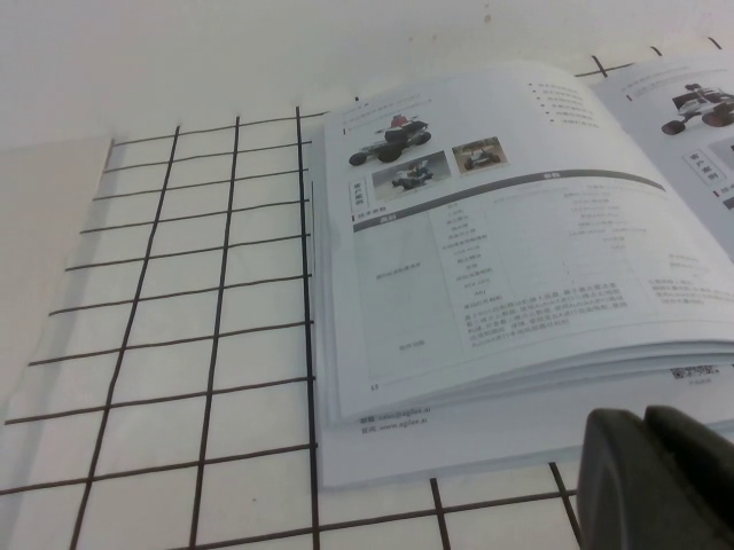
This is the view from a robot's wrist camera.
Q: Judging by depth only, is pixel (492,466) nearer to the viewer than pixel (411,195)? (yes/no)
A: Yes
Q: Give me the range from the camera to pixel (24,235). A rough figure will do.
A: Around 17 inches
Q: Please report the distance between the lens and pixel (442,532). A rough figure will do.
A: Around 10 inches
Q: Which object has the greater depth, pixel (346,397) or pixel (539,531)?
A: Pixel (346,397)
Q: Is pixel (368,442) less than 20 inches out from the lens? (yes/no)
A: Yes
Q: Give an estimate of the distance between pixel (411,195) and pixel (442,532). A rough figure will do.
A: Around 7 inches
